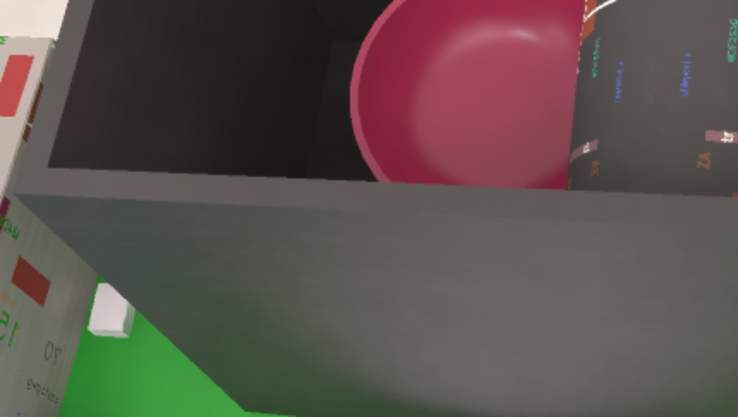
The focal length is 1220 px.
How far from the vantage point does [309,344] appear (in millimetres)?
434

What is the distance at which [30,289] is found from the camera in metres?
0.53

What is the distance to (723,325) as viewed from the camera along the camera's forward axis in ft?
1.17

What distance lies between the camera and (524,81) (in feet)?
1.51

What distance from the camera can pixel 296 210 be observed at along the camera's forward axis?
327 millimetres

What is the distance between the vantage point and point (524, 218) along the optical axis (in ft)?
1.02

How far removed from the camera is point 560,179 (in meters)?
0.44

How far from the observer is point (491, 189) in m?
0.32

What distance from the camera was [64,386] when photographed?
56.1cm
